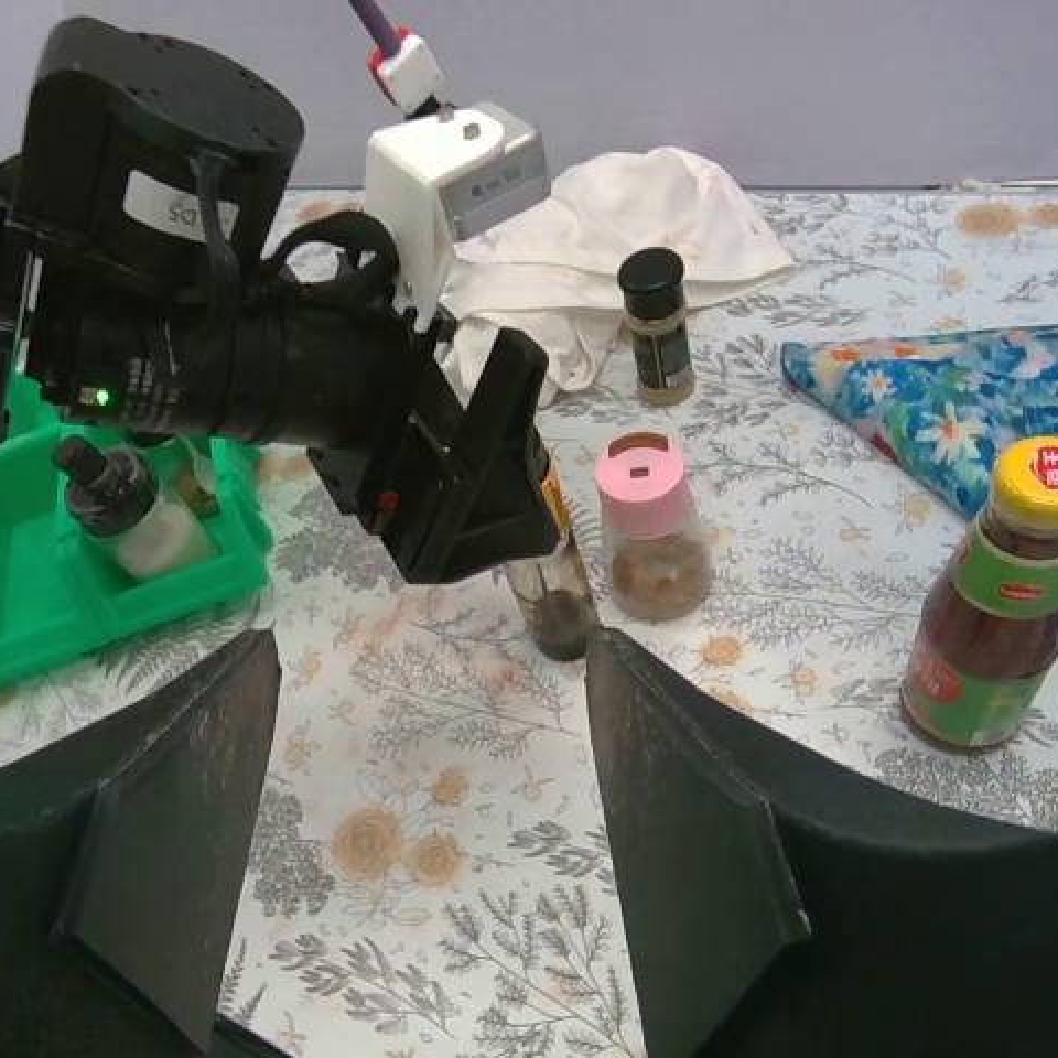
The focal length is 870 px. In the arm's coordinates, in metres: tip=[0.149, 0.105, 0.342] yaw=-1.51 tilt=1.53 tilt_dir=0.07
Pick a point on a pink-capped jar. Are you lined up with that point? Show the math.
Pink-capped jar: pixel (653, 534)
Going straight down, the gripper lands at: (652, 997)
Offset right in the picture ≈ 0.039 m
Offset up in the picture ≈ 0.204 m
Picture right, in the arm's axes = (cos(yaw), sin(yaw)) = (cos(-1.51), sin(-1.51)) = (0.061, -0.998)
Picture up, in the arm's axes = (-sin(yaw), cos(yaw)) = (0.998, 0.061)
Move = offset right · picture right + offset up · picture up = 0.039 · (0.061, -0.998) + 0.204 · (0.998, 0.061) = (0.206, -0.026) m
Target = tip + move = (0.149, 0.105) + (0.206, -0.026) = (0.355, 0.079) m
Distance to move = √(0.206² + (-0.026)²) = 0.208 m
Lined up (within 0.02 m)? 0.208 ≥ 0.02, so no
